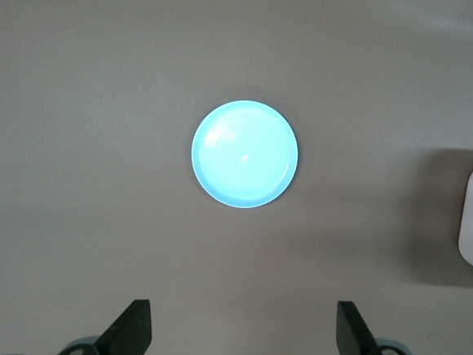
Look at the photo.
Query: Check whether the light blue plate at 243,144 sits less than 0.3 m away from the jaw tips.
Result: Nope.
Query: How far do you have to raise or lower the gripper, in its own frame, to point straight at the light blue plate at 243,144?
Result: Up: 0.123 m.
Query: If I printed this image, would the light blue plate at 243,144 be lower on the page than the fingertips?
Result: Nope.
